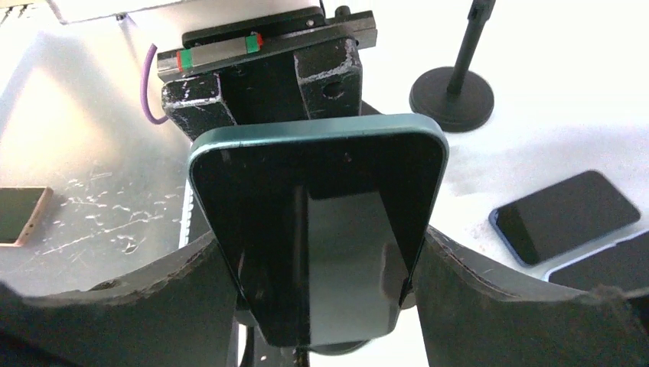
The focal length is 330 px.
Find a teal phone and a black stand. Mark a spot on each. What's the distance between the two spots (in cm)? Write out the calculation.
Teal phone: pixel (316, 187), depth ≈ 9.5 cm
Black stand: pixel (451, 95), depth ≈ 44.4 cm
Offset across the image ≈ 21.0 cm
Depth offset = 44.4 − 9.5 = 34.9 cm
Straight-line distance = √(offset across the image² + depth offset²) = √(21.0² + 34.9²) = 40.7 cm
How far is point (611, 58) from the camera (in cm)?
47.6
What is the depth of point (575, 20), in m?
0.523
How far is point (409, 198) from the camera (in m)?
0.101
